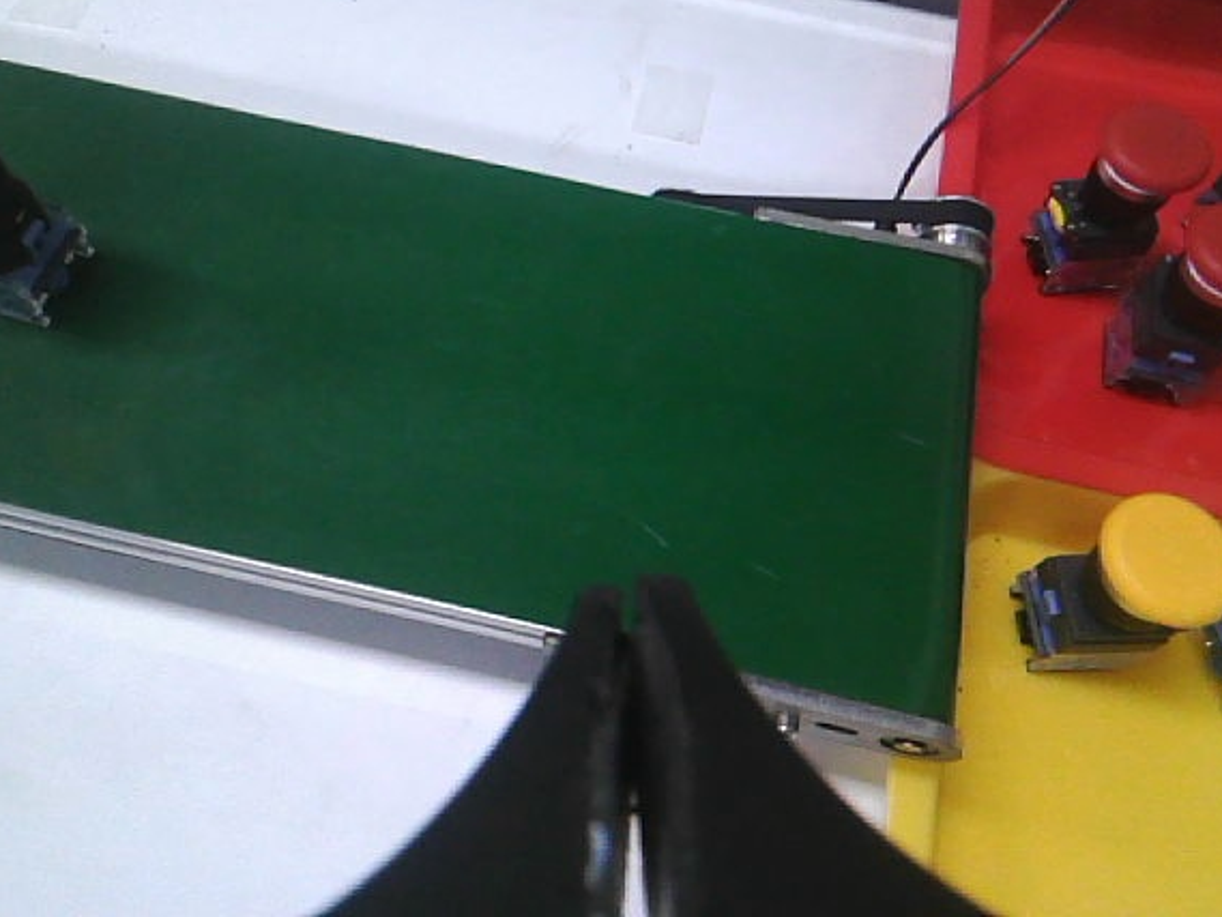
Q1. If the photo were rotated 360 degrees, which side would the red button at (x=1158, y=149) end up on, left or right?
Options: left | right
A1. right

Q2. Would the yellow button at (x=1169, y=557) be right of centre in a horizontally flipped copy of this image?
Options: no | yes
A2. no

